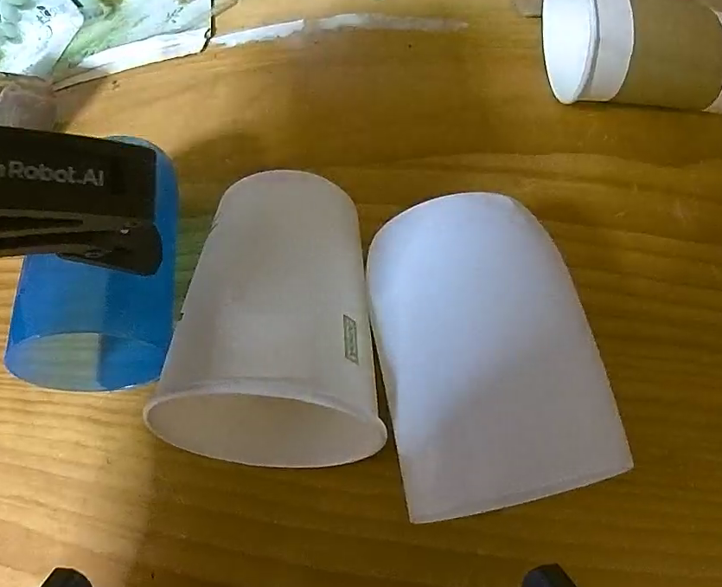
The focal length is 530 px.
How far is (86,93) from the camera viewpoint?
1.052 feet

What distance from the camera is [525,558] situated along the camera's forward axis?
154 millimetres

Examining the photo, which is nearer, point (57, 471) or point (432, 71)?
point (57, 471)

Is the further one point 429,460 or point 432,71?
point 432,71

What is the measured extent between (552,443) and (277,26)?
0.933 ft

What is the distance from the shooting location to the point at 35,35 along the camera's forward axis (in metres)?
0.386

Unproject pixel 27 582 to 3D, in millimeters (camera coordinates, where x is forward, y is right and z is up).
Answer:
(183, -154, -125)

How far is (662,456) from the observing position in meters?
0.159

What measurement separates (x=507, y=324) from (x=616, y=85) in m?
0.134

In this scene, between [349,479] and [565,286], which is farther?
[349,479]

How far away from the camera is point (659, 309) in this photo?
0.596ft

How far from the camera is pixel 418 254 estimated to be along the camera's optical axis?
153 millimetres

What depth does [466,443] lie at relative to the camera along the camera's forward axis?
0.126m

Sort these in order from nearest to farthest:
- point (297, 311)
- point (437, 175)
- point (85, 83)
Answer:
point (297, 311), point (437, 175), point (85, 83)

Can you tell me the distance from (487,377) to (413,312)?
28 millimetres

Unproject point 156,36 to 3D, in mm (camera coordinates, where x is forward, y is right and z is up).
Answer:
(321, -131, 186)

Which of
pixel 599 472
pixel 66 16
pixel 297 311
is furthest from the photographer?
pixel 66 16

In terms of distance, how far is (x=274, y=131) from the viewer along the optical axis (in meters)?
0.256

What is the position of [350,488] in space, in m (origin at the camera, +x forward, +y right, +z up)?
(0.176, -0.003, -0.067)

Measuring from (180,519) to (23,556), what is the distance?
3.64 inches

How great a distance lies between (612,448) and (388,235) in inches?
3.50

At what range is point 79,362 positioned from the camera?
19.0 cm
